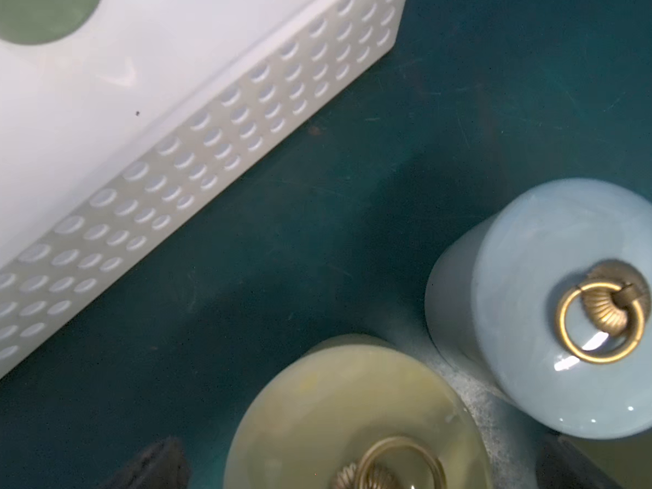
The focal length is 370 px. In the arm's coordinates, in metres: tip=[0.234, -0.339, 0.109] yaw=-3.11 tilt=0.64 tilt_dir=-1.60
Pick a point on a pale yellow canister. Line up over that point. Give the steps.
Pale yellow canister: at (344, 415)
Spot straight below the gripper: (361, 438)
Error right in the picture ≈ -0.005 m
Error up in the picture ≈ 0.005 m
Picture right, in the arm's axes = (cos(yaw), sin(yaw)) = (cos(-3.11), sin(-3.11)) = (-1.000, -0.032)
Picture up, in the arm's axes = (-sin(yaw), cos(yaw)) = (0.032, -1.000)
Move = error right * picture right + error up * picture up = -0.005 * (-1.000, -0.032) + 0.005 * (0.032, -1.000) = (0.005, -0.005) m
Goal = tip + move = (0.234, -0.339) + (0.005, -0.005) = (0.239, -0.344) m
Length of the move = sqrt(0.005^2 + (-0.005)^2) = 0.007 m
Lined up already (within 0.02 m)? 0.007 < 0.02, so yes
